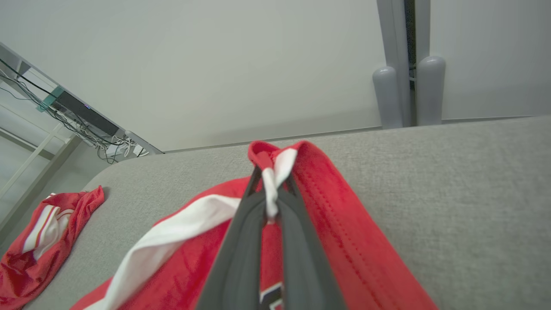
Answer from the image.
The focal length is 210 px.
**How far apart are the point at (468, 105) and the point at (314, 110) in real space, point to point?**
0.272 m

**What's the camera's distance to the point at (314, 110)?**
0.470 m

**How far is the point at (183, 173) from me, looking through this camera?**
0.277 m

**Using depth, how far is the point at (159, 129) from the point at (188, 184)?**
0.635 m

